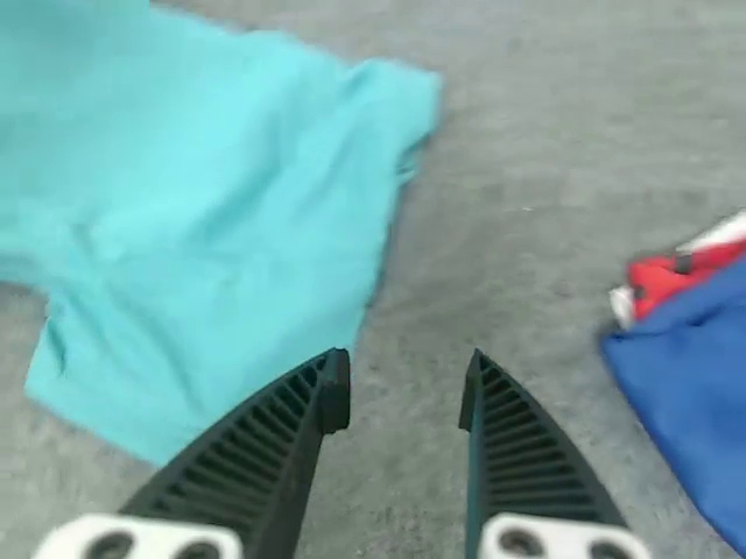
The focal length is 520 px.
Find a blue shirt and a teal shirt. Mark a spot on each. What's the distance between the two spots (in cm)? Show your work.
Blue shirt: at (688, 372), depth: about 24.5 cm
Teal shirt: at (199, 221), depth: about 24.7 cm
Gap across the image: about 23.8 cm
Depth gap = 24.7 - 24.5 = 0.2 cm
Distance = sqrt(gap across the image^2 + depth gap^2) = sqrt(23.8^2 + 0.2^2) = 23.8 cm
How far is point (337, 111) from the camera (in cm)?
26.5
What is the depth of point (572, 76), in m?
0.304
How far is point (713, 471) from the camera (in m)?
0.238
